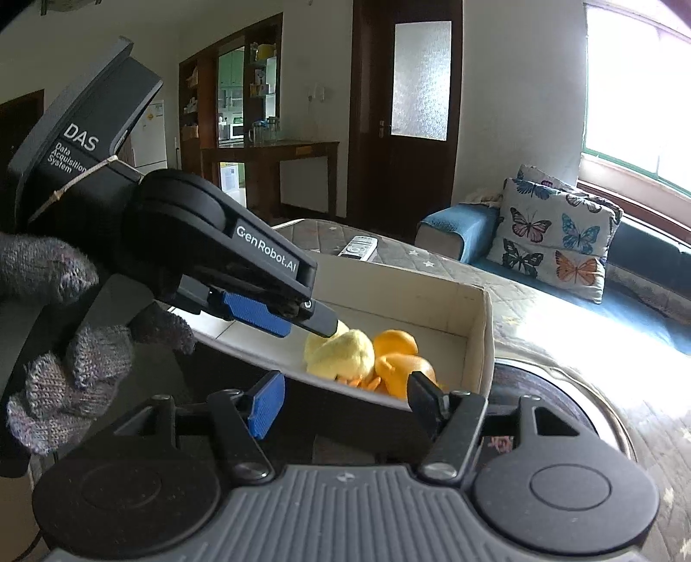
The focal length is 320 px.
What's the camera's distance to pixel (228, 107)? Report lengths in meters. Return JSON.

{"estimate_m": 3.67}

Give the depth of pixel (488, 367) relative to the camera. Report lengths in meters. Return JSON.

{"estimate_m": 0.23}

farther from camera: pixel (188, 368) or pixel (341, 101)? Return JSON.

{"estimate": "pixel (341, 101)"}

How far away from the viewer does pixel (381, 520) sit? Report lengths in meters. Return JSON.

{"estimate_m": 0.04}

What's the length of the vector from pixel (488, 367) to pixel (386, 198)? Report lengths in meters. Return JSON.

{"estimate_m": 2.37}

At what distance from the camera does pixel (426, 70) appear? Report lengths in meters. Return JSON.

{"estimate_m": 1.92}

